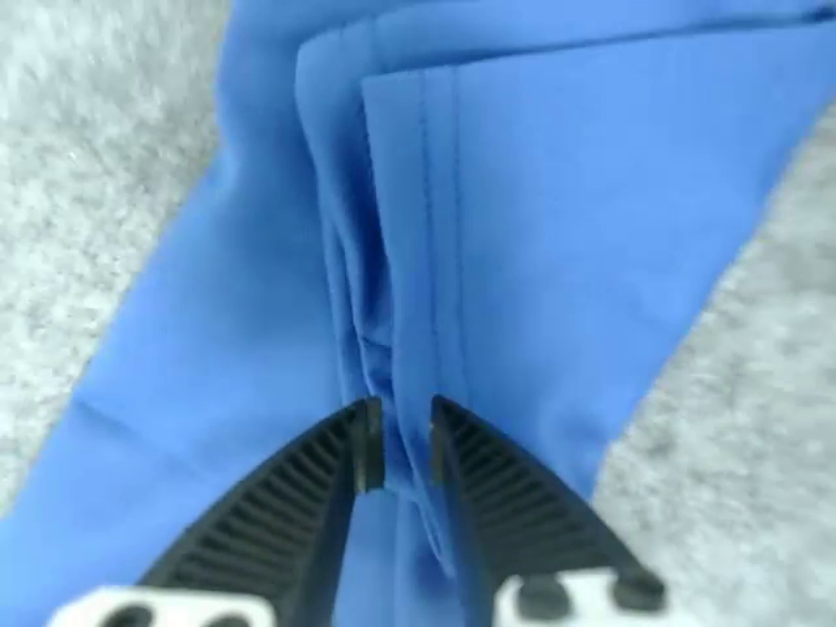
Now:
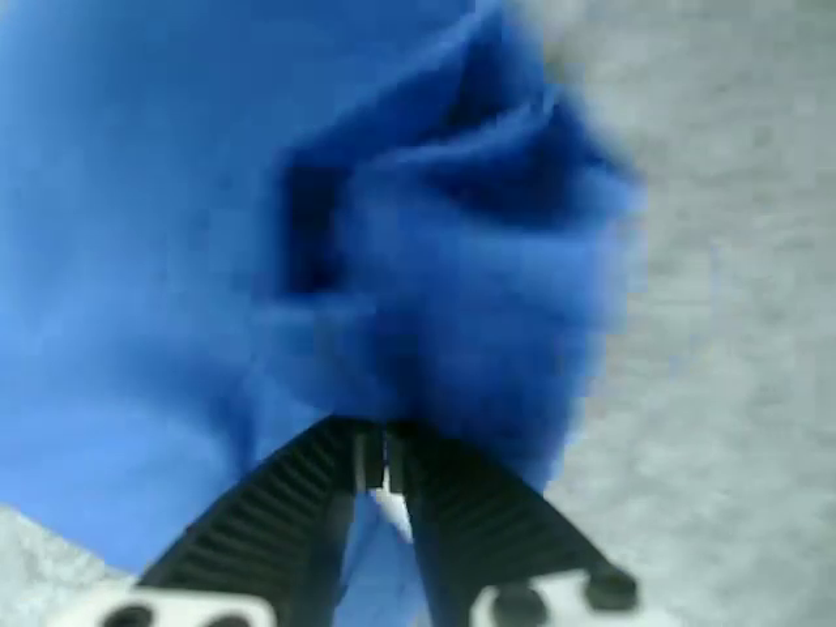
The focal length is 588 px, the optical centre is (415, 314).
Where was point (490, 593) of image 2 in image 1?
on the gripper
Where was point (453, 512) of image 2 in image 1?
on the gripper
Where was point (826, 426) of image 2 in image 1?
out of view
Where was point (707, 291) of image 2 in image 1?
out of view
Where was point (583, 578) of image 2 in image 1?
on the gripper
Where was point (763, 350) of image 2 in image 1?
out of view
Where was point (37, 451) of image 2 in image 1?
hidden
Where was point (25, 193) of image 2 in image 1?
[226, 267]
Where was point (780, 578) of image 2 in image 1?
out of view
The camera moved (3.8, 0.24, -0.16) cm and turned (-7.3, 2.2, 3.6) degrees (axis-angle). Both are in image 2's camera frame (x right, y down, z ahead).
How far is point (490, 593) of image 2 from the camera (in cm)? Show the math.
Match in image 1: it moves with the camera, so can't triangulate
Depth by eye: about 7.7 cm
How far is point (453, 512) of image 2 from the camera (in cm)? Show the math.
Match in image 1: it moves with the camera, so can't triangulate
Depth by eye: about 9.5 cm
